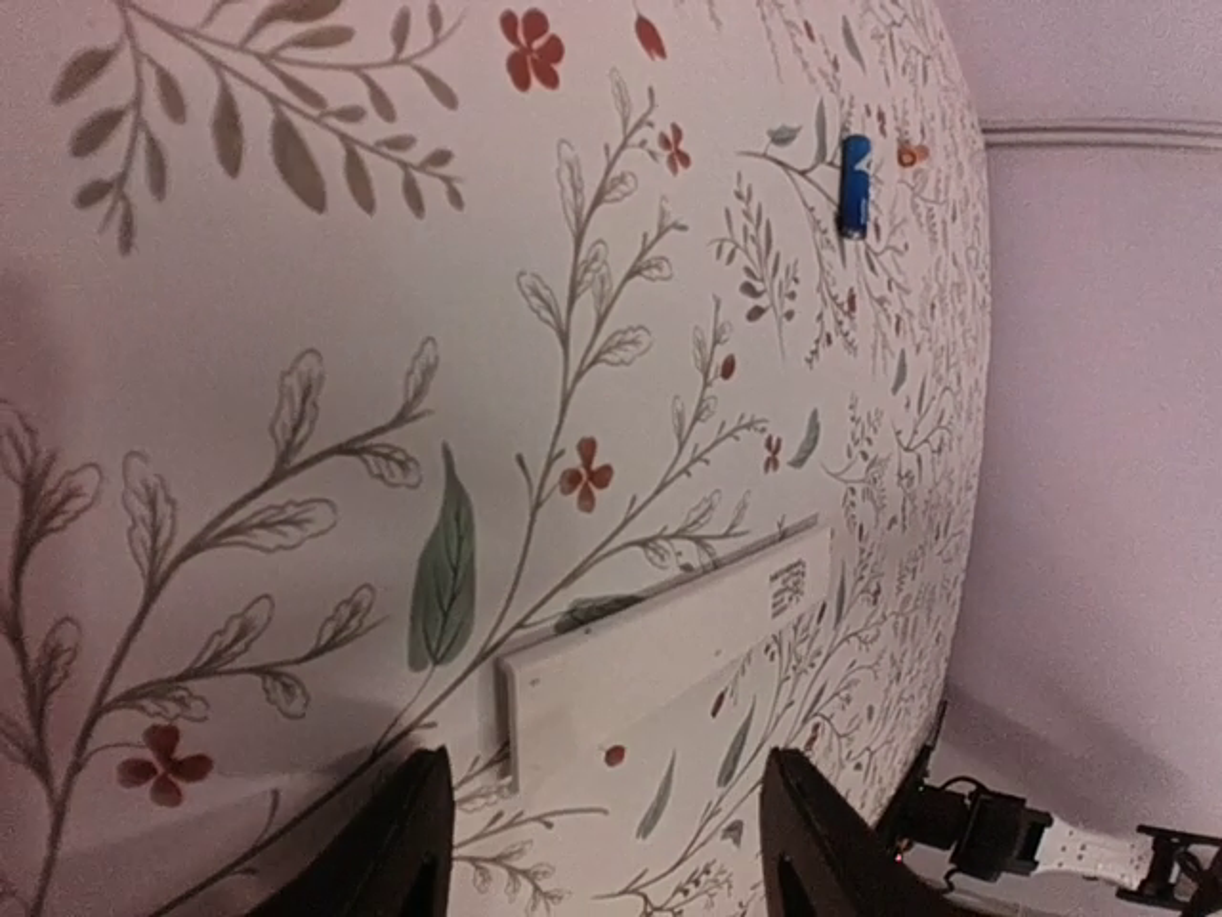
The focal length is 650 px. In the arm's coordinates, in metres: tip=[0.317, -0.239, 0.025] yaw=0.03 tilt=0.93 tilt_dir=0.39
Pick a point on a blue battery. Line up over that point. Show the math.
Blue battery: at (854, 148)
Spot straight below the gripper: (490, 727)
Offset right in the image ≈ 0.172 m
Offset up in the image ≈ 0.147 m
Image right, in the arm's axes = (cos(yaw), sin(yaw)) = (cos(0.03), sin(0.03)) = (1.000, 0.030)
Image up, in the arm's axes = (-sin(yaw), cos(yaw)) = (-0.030, 1.000)
Move = offset right * image right + offset up * image up = 0.172 * (1.000, 0.030) + 0.147 * (-0.030, 1.000) = (0.168, 0.152) m
New position = tip + move = (0.317, -0.239) + (0.168, 0.152) = (0.485, -0.087) m
Length of the move = sqrt(0.168^2 + 0.152^2) = 0.227 m
Lined up before the move (within 0.02 m)? 0.227 >= 0.02, so no
